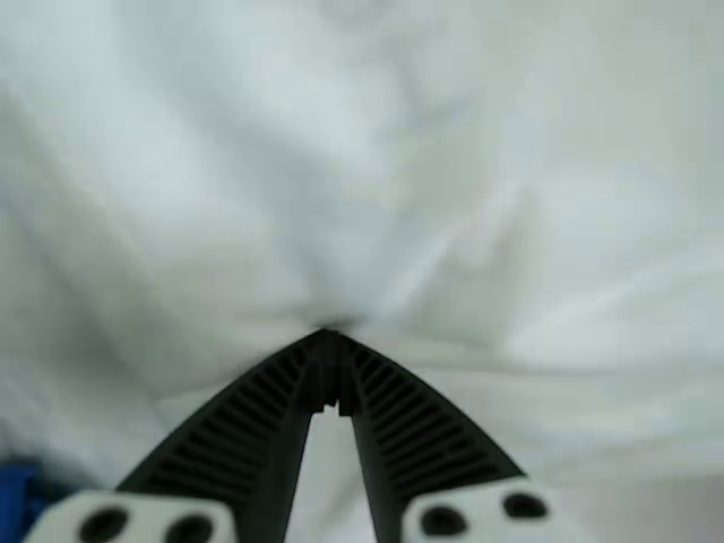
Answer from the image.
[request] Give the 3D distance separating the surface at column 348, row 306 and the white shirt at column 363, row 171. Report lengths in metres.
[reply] About 0.03 meters
